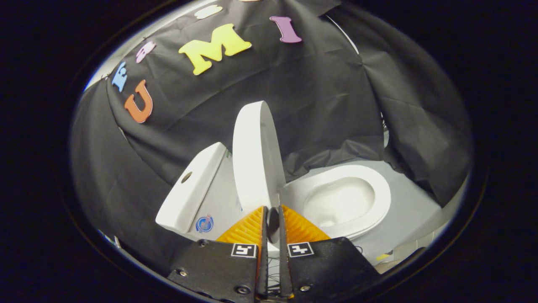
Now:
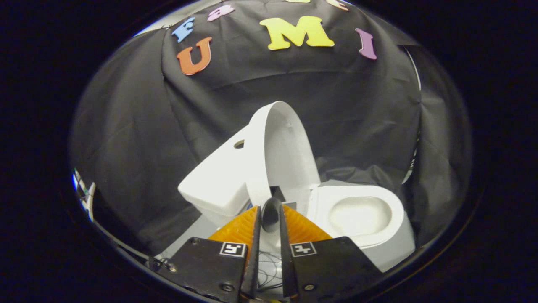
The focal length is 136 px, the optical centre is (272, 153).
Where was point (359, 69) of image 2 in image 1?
[287, 57]
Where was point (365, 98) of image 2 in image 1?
[305, 82]
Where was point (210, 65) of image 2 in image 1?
[155, 107]
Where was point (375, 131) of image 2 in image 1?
[332, 109]
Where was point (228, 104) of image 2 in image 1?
[185, 137]
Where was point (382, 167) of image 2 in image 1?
[355, 139]
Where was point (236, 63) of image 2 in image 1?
[174, 99]
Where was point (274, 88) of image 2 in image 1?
[216, 109]
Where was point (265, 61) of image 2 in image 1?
[197, 87]
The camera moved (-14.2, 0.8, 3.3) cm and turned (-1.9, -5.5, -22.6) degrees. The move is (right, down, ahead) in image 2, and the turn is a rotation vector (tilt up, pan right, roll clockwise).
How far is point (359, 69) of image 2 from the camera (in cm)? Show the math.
Match in image 1: (287, 57)
Lens distortion: too large to triangulate
Depth ≈ 54.3 cm
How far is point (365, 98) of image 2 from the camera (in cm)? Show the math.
Match in image 1: (305, 82)
Lens distortion: too large to triangulate
Depth ≈ 68.1 cm
